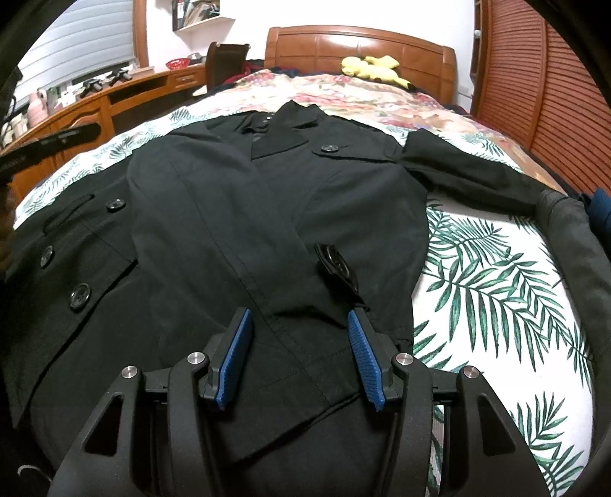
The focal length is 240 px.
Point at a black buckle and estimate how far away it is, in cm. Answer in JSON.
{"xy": [336, 264], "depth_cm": 13.2}
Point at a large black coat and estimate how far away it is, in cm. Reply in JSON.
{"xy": [214, 191], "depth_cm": 20.2}
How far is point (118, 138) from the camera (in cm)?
55.1
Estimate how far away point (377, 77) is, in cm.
114.8
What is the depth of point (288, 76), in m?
1.26
